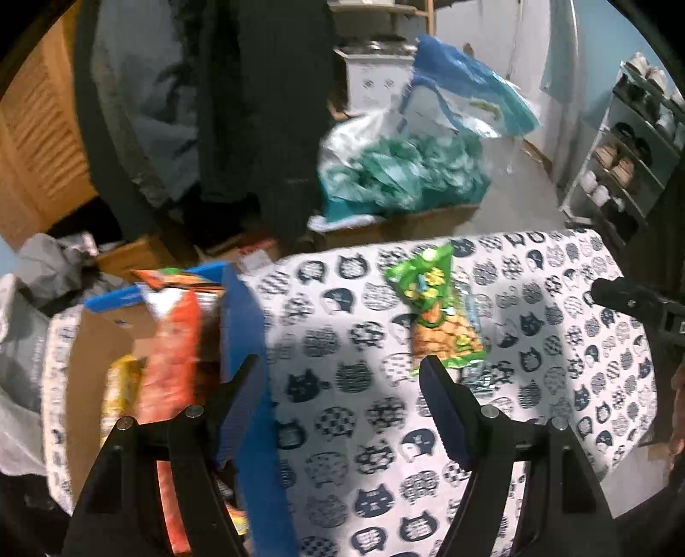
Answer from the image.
[request] Estimate the distance between the camera and the cat-print cloth @ (x=364, y=428). Answer in a sentence.
[reply] The distance between the lens and the cat-print cloth @ (x=364, y=428) is 0.231 meters.
[request] What's the depth of the green snack bag @ (x=433, y=312) in this frame? Answer in a sentence.
[reply] The camera sees the green snack bag @ (x=433, y=312) at a depth of 0.243 meters.
[request] What's the distance from my viewpoint to the orange bag @ (x=171, y=355)? Answer in a sentence.
[reply] The orange bag @ (x=171, y=355) appears at a camera distance of 0.117 meters.
[request] Is the surface at (x=478, y=100) at less than 0.5 meters from the camera?
[reply] Yes.
[request] Who's farther from the camera here, the surface at (x=330, y=208) or the surface at (x=284, y=396)? Answer in a sentence.
[reply] Measured from the camera, the farther of the surface at (x=330, y=208) and the surface at (x=284, y=396) is the surface at (x=330, y=208).
[request] Which is at less depth: the surface at (x=167, y=347) or the surface at (x=343, y=191)? Answer in a sentence.
[reply] Between the surface at (x=167, y=347) and the surface at (x=343, y=191), the one that comes first in depth is the surface at (x=167, y=347).
[request] Judge whether the surface at (x=537, y=354) lies more than 0.14 meters away from the camera.
[reply] Yes.
[request] If I'm looking through this camera, how far away is the surface at (x=534, y=123)? Answer in a sentence.
[reply] The distance between the lens and the surface at (x=534, y=123) is 0.248 meters.
